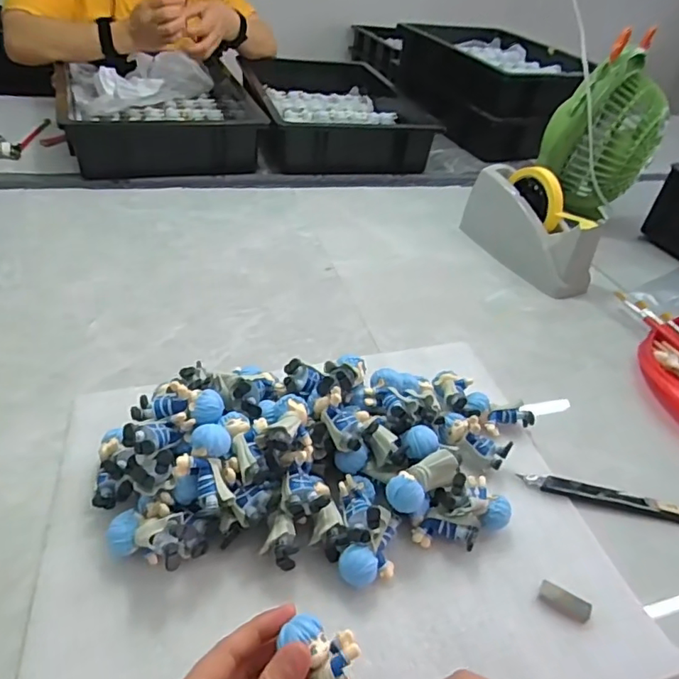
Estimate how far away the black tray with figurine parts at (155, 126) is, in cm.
94.7
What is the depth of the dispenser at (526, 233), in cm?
73.6
